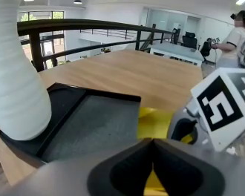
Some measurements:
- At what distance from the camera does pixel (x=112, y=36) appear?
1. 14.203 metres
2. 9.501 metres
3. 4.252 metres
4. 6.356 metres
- 4.
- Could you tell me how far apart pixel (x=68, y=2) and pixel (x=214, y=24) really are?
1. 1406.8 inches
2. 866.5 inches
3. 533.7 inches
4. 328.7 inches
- 4.
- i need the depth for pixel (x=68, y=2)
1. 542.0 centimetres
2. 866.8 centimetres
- 1.
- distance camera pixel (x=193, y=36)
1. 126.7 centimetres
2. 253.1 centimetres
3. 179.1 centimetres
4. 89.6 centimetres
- 2.
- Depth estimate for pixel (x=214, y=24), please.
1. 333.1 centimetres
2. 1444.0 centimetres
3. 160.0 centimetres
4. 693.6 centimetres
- 1.
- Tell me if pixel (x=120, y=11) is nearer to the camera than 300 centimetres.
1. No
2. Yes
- 1.
